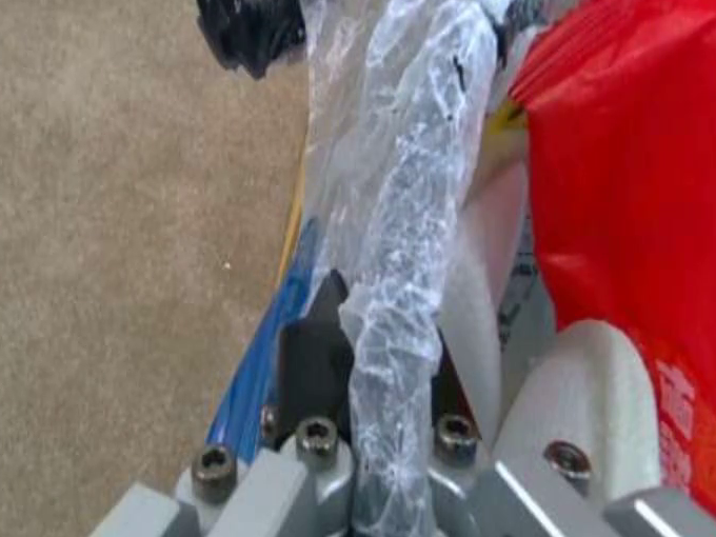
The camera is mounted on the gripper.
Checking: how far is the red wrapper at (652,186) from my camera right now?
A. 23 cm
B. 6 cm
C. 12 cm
C. 12 cm
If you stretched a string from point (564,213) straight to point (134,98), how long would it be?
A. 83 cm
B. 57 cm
B. 57 cm
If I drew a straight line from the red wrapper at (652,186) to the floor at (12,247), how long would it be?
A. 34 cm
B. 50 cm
B. 50 cm
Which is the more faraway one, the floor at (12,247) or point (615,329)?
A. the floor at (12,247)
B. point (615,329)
A. the floor at (12,247)
